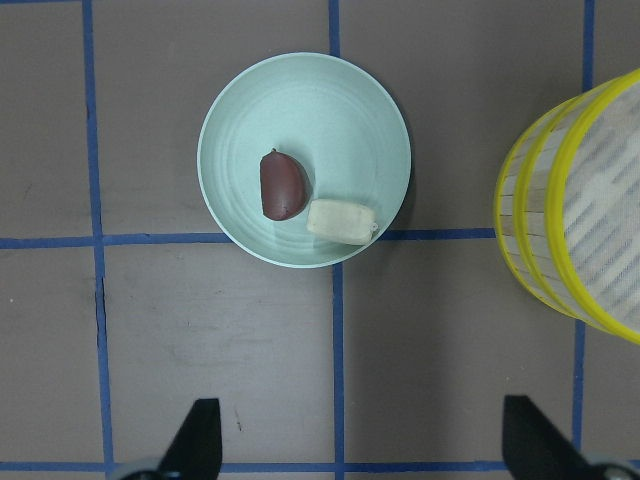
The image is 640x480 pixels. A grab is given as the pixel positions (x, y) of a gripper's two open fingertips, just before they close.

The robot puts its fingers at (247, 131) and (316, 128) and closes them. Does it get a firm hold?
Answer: No

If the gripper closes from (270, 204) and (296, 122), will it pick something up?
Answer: No

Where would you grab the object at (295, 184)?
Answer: [[270, 229], [298, 147]]

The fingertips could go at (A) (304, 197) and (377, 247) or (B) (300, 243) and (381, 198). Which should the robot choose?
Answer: B

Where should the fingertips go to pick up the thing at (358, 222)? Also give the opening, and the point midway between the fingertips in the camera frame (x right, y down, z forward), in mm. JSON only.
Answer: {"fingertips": [[338, 251], [344, 190]], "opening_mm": 59, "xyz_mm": [16, -17, 439]}

